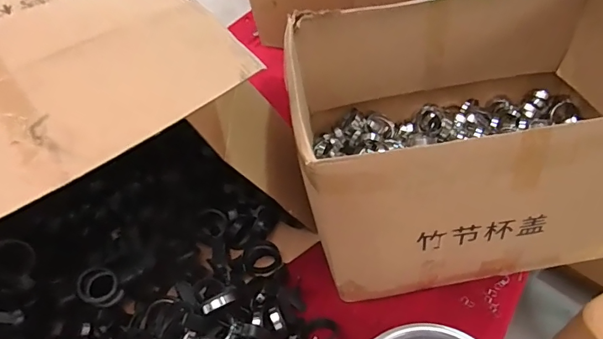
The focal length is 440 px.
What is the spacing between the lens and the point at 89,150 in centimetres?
61.2

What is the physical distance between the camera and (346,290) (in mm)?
793

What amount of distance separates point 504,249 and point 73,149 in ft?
2.144

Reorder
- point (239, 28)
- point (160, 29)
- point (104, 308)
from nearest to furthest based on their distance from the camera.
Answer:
point (160, 29) → point (104, 308) → point (239, 28)

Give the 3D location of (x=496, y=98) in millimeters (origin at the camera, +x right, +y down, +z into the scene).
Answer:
(477, -173, 1036)

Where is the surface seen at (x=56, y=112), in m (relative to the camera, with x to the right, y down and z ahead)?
(-0.315, -0.070, 0.650)

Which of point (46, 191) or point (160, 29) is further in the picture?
point (160, 29)

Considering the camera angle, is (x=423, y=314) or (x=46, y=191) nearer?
(x=46, y=191)

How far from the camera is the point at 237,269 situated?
0.890 metres

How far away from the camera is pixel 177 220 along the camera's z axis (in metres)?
0.892

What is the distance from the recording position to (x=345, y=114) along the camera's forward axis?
107.0 cm

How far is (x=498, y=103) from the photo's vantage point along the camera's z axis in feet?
3.410

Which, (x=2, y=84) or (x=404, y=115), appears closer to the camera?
(x=2, y=84)

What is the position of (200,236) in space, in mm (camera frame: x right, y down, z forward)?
(-200, 142, 938)

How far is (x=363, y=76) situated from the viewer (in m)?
0.982

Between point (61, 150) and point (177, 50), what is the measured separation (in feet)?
0.698

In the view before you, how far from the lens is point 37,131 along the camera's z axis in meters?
0.609

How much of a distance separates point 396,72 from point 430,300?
501 millimetres

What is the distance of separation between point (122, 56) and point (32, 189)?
23.1 centimetres

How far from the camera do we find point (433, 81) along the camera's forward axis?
3.295 ft

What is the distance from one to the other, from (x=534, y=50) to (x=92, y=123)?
88.5 cm

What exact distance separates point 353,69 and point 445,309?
532 millimetres

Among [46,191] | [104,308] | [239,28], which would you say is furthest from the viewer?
[239,28]
